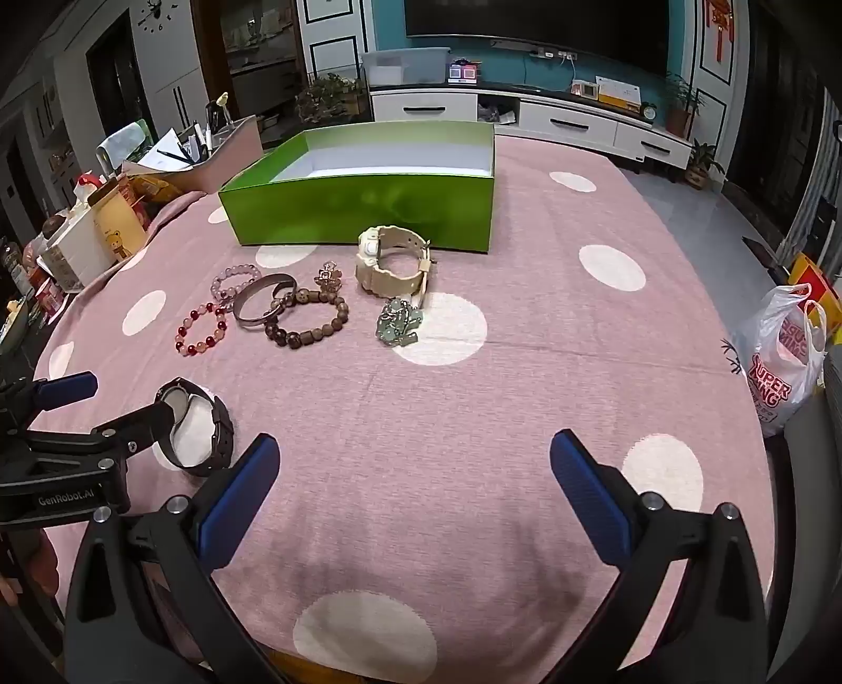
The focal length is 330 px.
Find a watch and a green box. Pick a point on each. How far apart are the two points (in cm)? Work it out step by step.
Watch: pixel (378, 281), depth: about 23.9 cm
Green box: pixel (331, 183), depth: about 24.8 cm
Gap in the image plane: about 10.0 cm
Depth gap = 24.8 - 23.9 = 0.9 cm
Distance = sqrt(gap in the image plane^2 + depth gap^2) = sqrt(10.0^2 + 0.9^2) = 10.0 cm
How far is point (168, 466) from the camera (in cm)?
16.6
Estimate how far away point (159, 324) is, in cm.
25.7
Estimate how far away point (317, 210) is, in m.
0.272
